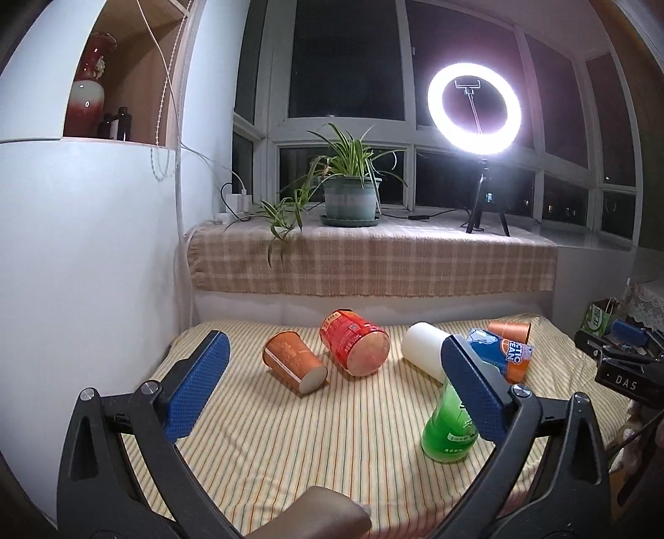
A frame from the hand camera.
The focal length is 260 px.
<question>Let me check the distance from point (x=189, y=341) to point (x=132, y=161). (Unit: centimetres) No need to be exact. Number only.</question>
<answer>37</answer>
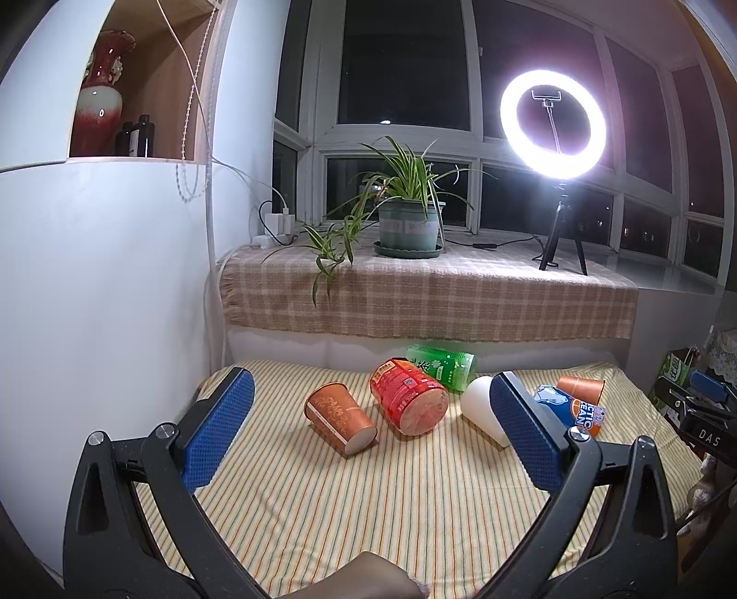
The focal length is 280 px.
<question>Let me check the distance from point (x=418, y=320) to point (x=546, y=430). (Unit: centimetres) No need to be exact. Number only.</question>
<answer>45</answer>
